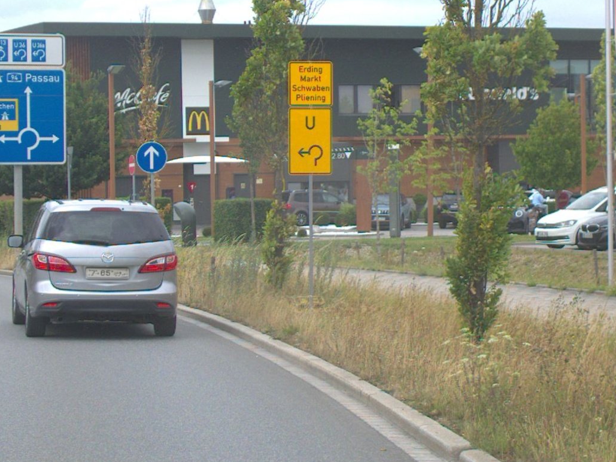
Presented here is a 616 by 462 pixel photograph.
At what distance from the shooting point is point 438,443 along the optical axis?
512 inches

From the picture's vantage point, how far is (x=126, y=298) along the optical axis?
2255 cm

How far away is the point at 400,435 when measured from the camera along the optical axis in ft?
44.3

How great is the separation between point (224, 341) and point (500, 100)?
195 inches

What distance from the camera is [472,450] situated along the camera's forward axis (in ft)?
39.2

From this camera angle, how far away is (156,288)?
22.7 m

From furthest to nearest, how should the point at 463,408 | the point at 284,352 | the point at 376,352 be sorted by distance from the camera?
1. the point at 284,352
2. the point at 376,352
3. the point at 463,408

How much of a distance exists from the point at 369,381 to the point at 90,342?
6.55 m

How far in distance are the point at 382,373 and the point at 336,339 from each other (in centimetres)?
376

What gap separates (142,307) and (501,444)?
11.2 metres

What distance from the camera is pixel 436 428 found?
13.1m

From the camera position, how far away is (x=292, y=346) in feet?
69.0

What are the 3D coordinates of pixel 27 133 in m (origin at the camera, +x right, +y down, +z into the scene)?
(-7.62, -2.62, 55.38)

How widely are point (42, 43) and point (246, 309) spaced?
29912 millimetres

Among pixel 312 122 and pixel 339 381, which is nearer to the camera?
pixel 339 381

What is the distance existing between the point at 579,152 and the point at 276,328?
57.8m

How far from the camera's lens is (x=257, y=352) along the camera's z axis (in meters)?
21.1

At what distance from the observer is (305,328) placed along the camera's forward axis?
71.5ft

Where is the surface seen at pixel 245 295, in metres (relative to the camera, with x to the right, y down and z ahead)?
(-0.86, 0.89, 28.17)

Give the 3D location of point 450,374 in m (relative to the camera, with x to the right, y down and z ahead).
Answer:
(1.13, 1.13, 16.38)

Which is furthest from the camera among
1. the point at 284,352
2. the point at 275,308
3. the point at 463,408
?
the point at 275,308

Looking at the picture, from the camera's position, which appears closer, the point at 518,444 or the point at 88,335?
the point at 518,444

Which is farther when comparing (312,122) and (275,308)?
(312,122)
